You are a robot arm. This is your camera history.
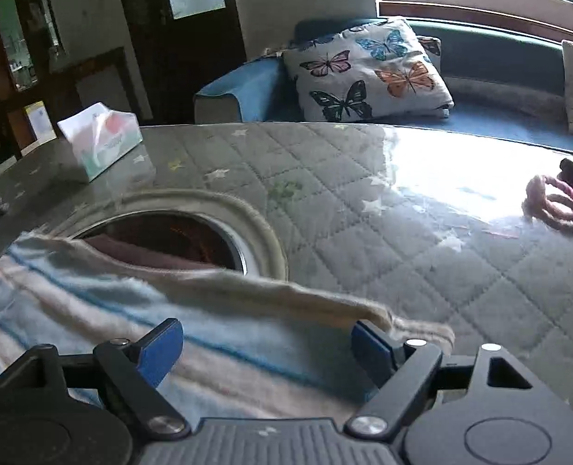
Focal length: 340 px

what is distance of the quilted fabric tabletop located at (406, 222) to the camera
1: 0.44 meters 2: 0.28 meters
2
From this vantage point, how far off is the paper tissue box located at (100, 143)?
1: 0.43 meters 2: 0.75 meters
1
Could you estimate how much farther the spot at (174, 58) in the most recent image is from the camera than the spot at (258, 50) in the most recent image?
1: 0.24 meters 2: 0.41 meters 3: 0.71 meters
2
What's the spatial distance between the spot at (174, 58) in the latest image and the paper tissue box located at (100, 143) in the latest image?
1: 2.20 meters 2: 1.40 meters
1
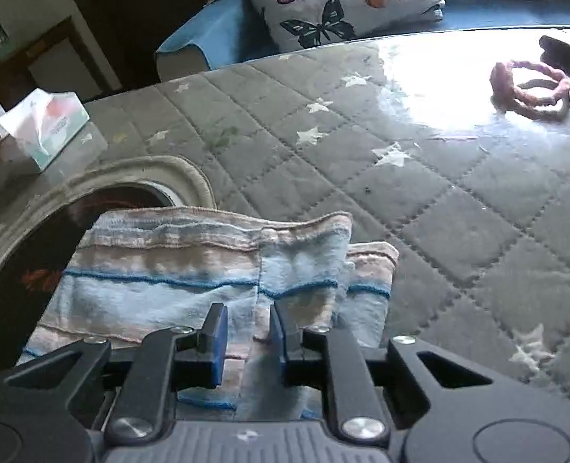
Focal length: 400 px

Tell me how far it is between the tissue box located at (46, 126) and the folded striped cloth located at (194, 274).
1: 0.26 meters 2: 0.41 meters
2
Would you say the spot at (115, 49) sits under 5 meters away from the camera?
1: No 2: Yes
2
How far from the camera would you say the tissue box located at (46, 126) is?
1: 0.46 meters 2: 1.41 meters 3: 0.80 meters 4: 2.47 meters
1
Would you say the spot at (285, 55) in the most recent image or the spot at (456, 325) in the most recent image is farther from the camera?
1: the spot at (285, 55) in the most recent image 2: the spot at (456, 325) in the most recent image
1
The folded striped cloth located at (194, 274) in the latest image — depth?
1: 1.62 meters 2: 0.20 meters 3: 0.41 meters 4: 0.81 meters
2
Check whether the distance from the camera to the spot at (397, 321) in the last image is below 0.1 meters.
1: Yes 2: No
2
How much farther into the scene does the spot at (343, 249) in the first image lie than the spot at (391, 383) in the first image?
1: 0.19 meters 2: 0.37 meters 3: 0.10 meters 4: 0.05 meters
1
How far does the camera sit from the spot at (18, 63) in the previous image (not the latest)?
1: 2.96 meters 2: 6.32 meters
1
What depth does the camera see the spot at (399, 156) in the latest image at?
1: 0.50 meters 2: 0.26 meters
2
